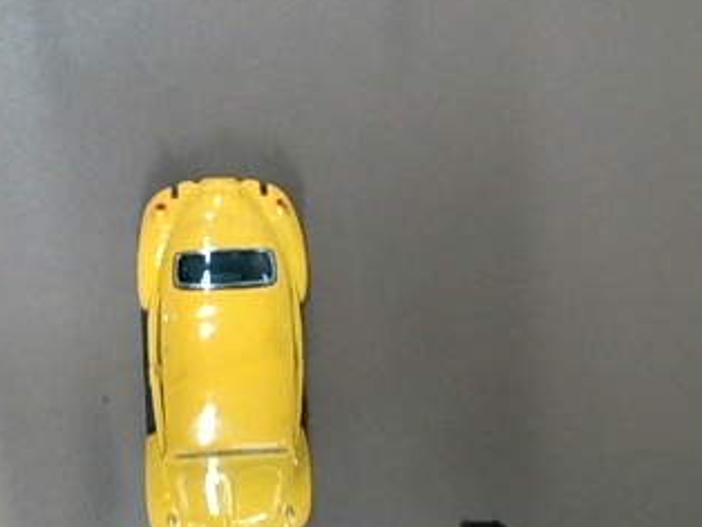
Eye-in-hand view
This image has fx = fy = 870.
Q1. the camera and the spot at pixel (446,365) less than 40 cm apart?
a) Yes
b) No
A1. a

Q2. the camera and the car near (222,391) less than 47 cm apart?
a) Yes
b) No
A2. a

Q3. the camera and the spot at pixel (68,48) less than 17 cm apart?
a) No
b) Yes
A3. a

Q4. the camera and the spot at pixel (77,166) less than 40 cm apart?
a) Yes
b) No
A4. a

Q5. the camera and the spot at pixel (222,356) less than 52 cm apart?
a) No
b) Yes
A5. b

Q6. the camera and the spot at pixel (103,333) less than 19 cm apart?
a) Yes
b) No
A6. b

